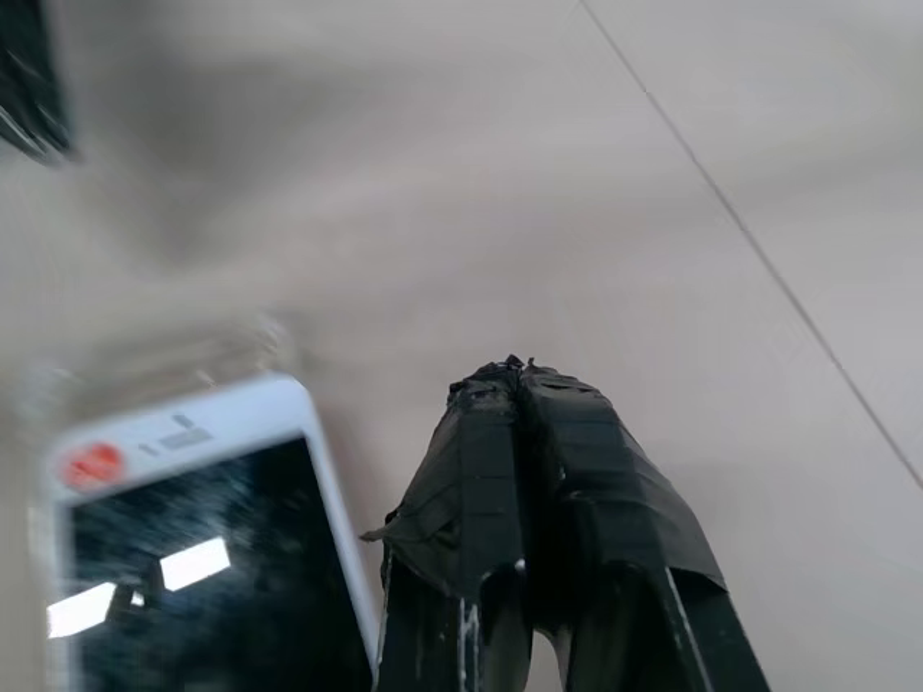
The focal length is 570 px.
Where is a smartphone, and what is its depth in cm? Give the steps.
Location: (204, 534)
Edges: (54, 534), (351, 534)
Apparent size = 351 - 54 = 297 px
Real size ≈ 5.8 cm
Distance = focal length × real size / apparent size = 570 × 5.8 / 297 = 11.1 cm
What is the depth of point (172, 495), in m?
0.114
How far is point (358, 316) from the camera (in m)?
0.141
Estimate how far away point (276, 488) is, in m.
0.118
